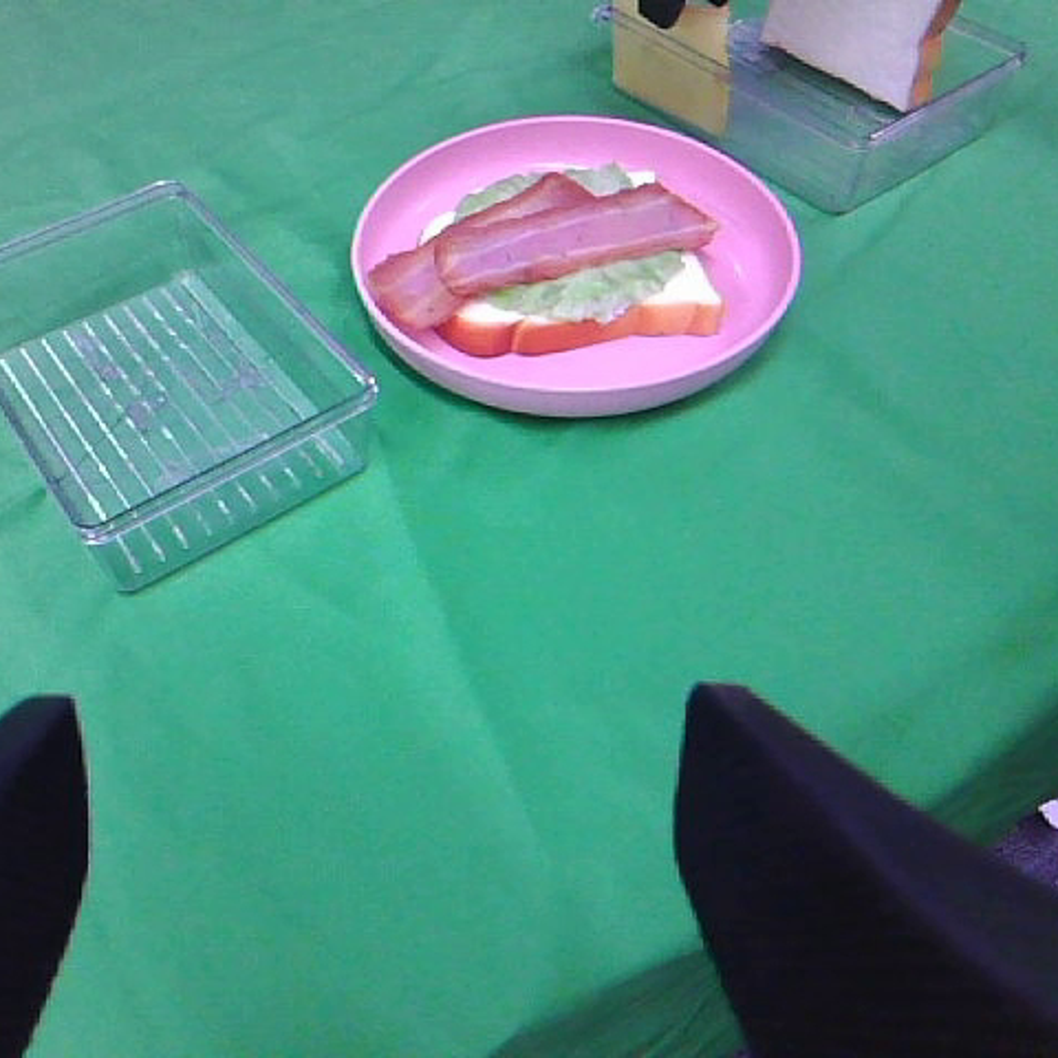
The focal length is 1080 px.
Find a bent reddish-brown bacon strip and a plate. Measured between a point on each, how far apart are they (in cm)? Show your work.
Bent reddish-brown bacon strip: at (638, 221), depth ≈ 52.6 cm
Plate: at (624, 375), depth ≈ 49.9 cm
Offset in the image plane ≈ 7.8 cm
Depth offset = 52.6 − 49.9 = 2.7 cm
Straight-line distance = √(offset in the image plane² + depth offset²) = √(7.8² + 2.7²) = 8.3 cm
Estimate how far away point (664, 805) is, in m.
0.37
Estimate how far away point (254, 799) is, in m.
0.38
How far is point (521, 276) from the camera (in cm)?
50.7
